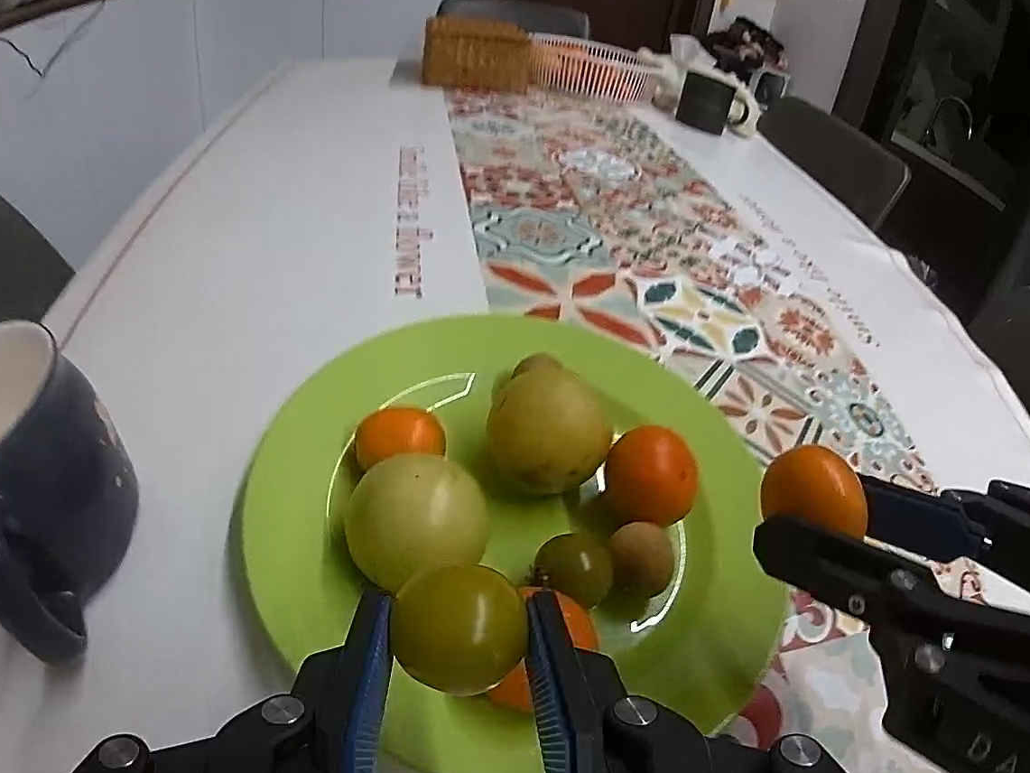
Prompt: Estimate how far the small dark green fruit at column 573, row 567 lies from the dark blue mug at column 13, row 476 in the physical scene. Report lengths in centimetres. Just the number.
Response: 18.4

Prompt: Estimate how far the pale green tomato at column 414, row 518 lies from the yellow-green pear at column 548, row 427 in the physical scene. Report lengths in centimetres. Just the number.
Response: 6.2

Prompt: Estimate how far the green plate at column 718, row 647 lies from the white bench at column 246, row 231 in the physical scene. Report lengths in centimetres. Just the number.
Response: 39.1

Prompt: What depth would a depth sensor at the camera report for the yellow-green pear (centimetres)? Just the number.
Response: 19.9

Prompt: gripper aperture needed for the yellow-green pear (centimetres)? Just the number.
Response: 4.8

